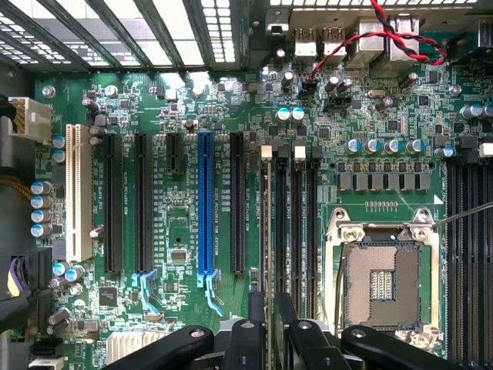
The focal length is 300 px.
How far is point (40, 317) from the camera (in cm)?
18.8
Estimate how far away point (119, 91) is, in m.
0.201
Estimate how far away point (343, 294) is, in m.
0.199
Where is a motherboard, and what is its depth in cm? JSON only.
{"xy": [206, 189], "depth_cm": 19.4}
